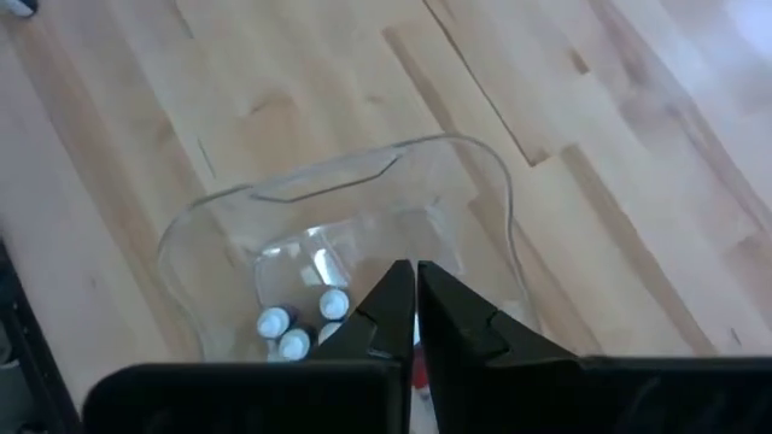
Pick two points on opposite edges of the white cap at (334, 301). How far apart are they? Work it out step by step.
Actual size ≈ 1.8 cm
Edge pixels: (334, 289), (334, 320)
Size in pixels = 320 − 289 = 31 px
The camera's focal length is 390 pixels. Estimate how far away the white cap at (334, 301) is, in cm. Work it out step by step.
Depth = focal length × actual size / size in pixels = 390 × 1.8 / 31 = 22.6 cm
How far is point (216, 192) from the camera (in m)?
0.287
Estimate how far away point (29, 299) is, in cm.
27.0
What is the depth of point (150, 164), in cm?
28.8
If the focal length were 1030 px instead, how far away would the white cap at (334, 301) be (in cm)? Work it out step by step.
Depth = focal length × actual size / size in pixels = 1030 × 1.8 / 31 = 59.8 cm
